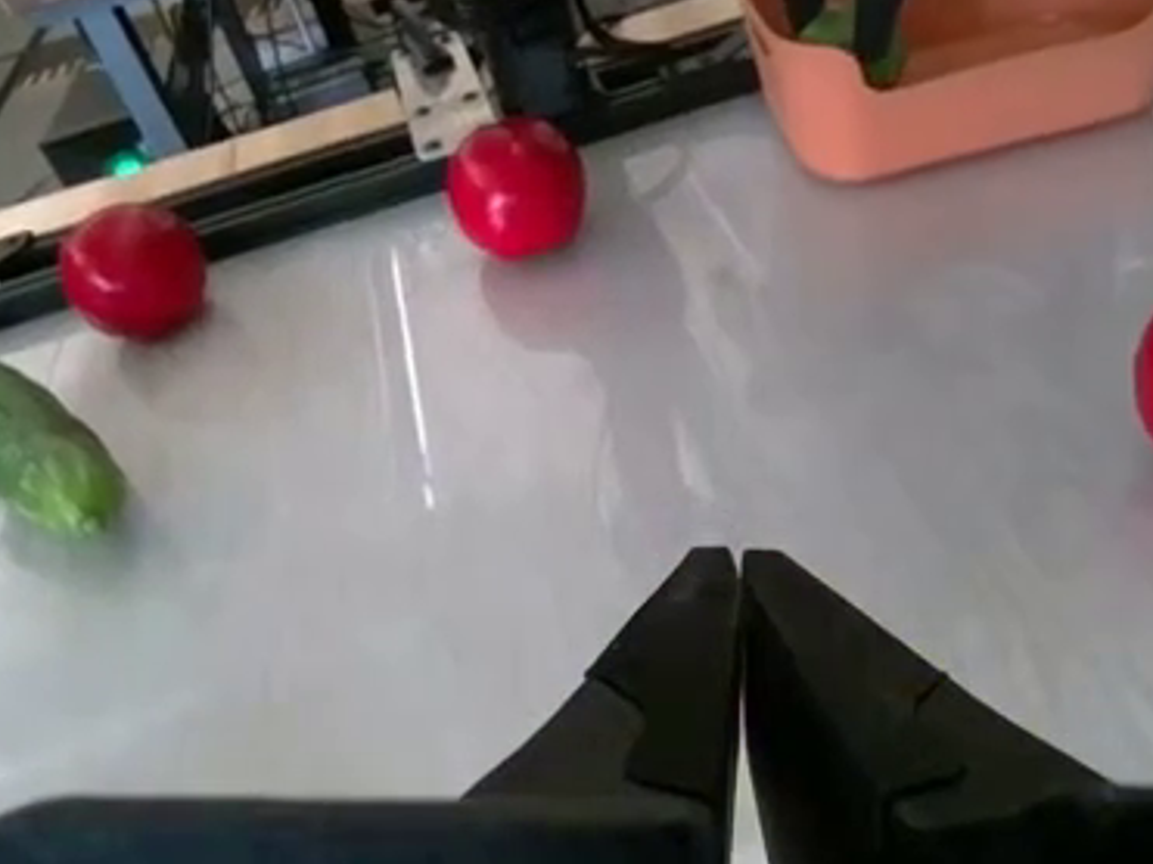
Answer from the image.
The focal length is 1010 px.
Query: Which of the red tomato at (x=511, y=169) or the cucumber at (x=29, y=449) would come nearer the other if slid leftward in the camera's view? Return JSON.
Result: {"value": "the red tomato"}
Query: To keep a tool well away from the red tomato at (x=511, y=169), on which side of the cucumber should it wait, right or left in the image? Return JSON.
Result: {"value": "left"}
Query: Scanning the photo bottom row first and moving up, which gets encountered later, the red tomato at (x=511, y=169) or the cucumber? Return JSON.
Result: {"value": "the red tomato"}
